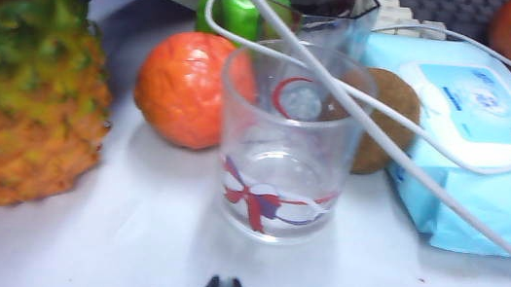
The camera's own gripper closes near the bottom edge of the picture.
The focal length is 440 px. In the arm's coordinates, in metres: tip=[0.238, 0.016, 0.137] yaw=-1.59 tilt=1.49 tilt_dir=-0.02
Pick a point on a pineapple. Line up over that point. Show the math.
Pineapple: pixel (17, 66)
Where the gripper would land: below the image
Gap right in the image ~ -0.104 m
Gap up in the image ~ 0.116 m
Image right, in the arm's axes = (cos(yaw), sin(yaw)) = (cos(-1.59), sin(-1.59)) = (-0.019, -1.000)
Image up, in the arm's axes = (-sin(yaw), cos(yaw)) = (1.000, -0.019)
Move = gap right * image right + gap up * image up = -0.104 * (-0.019, -1.000) + 0.116 * (1.000, -0.019) = (0.118, 0.102) m
Goal = tip + move = (0.238, 0.016) + (0.118, 0.102) = (0.356, 0.118) m
Length of the move = sqrt(0.118**2 + 0.102**2) = 0.156 m
Lined up before moving (within 0.02 m)? 0.156 >= 0.02, so no
